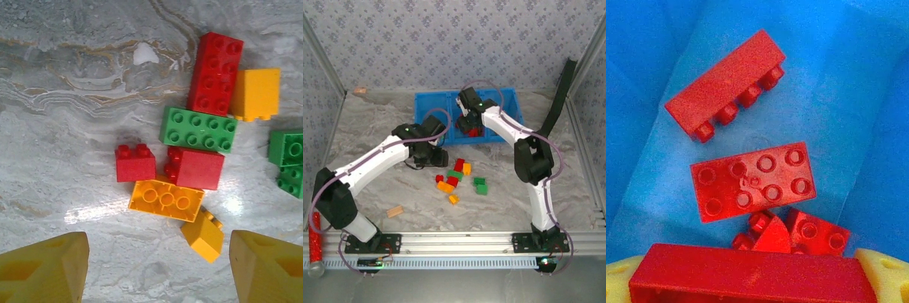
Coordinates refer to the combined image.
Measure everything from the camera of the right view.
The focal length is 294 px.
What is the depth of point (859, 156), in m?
0.18
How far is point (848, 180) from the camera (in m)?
0.18
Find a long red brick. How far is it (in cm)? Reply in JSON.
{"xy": [752, 286], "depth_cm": 6.7}
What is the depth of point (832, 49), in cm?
18.5
